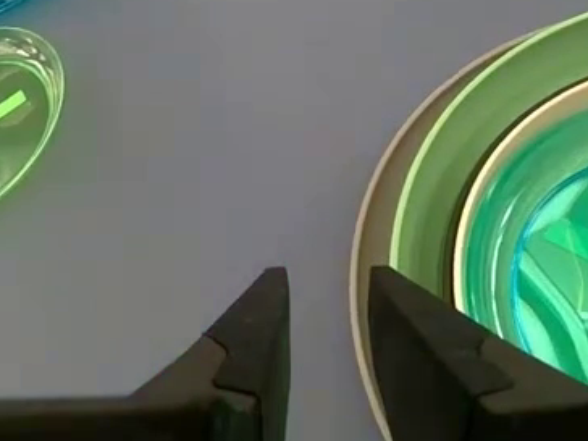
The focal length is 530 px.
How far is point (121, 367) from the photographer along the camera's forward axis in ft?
0.810

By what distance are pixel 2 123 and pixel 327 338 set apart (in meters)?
0.255

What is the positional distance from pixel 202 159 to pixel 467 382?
0.804ft

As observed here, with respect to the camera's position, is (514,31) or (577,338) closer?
(577,338)

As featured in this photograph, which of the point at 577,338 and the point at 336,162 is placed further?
the point at 336,162

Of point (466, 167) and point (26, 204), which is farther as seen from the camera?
point (26, 204)

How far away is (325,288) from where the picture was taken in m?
0.245

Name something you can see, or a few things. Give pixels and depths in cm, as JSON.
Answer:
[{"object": "large grey plate", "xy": [372, 247], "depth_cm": 23.6}, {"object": "large light green plate", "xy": [440, 167], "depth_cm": 22.7}]

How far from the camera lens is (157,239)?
0.274 m

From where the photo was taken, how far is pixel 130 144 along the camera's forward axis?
1.008ft

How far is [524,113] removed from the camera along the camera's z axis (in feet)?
0.742

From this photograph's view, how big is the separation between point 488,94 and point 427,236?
72 millimetres

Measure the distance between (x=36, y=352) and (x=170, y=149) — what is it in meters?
0.129

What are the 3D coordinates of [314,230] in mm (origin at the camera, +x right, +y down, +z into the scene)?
(10, 5, 259)

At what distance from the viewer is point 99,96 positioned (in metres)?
0.331

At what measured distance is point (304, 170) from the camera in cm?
27.5

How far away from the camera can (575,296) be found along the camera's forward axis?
202 millimetres

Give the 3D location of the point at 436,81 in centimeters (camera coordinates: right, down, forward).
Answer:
(7.6, -7.5, 28.4)
